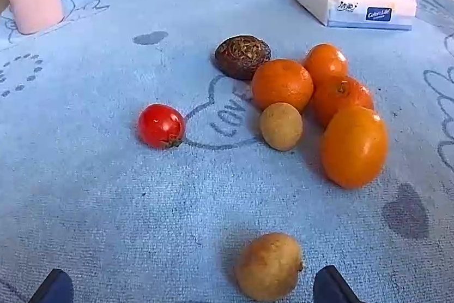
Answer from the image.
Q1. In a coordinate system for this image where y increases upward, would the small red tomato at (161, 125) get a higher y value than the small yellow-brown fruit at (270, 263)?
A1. Yes

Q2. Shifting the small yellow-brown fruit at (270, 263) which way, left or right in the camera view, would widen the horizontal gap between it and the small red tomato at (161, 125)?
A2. Right

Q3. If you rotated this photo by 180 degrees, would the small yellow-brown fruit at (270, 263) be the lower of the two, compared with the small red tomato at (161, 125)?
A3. No

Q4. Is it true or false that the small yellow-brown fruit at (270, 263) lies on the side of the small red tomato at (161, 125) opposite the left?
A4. True

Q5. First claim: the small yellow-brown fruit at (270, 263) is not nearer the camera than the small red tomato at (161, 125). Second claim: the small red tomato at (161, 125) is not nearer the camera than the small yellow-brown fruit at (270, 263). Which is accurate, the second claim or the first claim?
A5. The second claim

